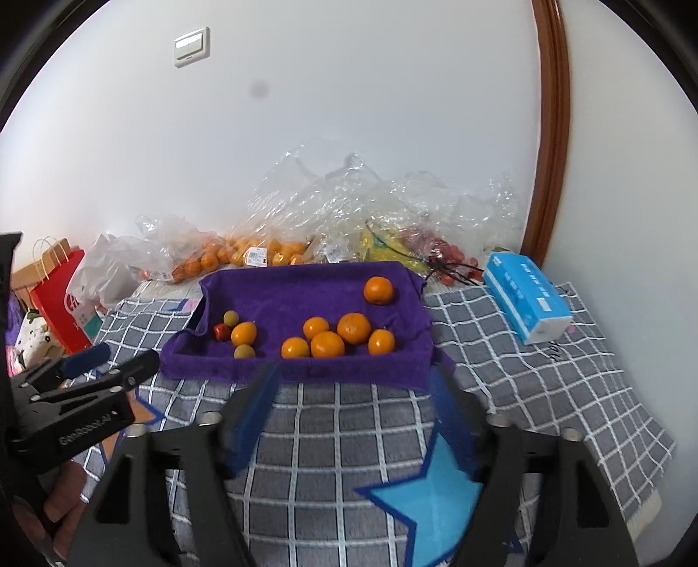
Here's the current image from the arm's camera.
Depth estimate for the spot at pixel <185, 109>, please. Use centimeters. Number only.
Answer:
38
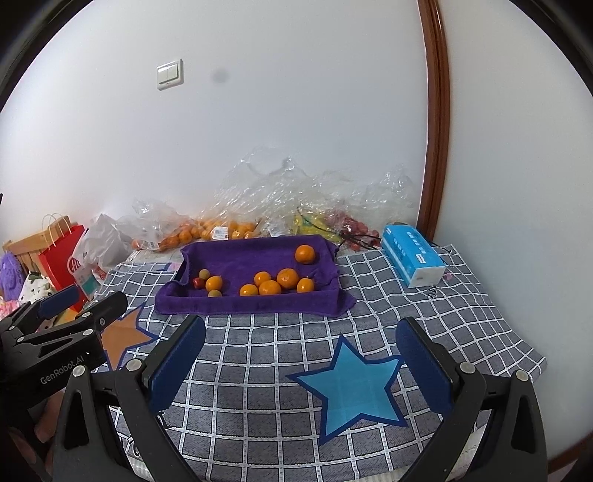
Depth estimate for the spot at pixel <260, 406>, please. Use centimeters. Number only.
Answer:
24
